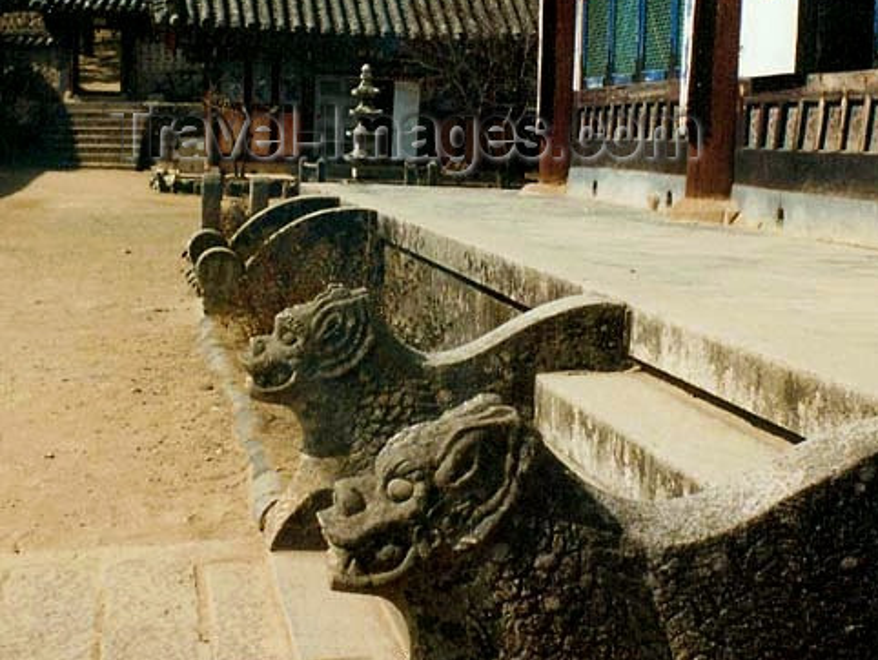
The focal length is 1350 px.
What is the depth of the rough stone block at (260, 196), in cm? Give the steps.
Edge pixels: (256, 175), (256, 213)
Physical size ~ 33.2 cm
Apparent size = 213 - 175 = 38 px
Depth = focal length * physical size / apparent size = 1350 * 33.2 / 38 = 1179.5 cm
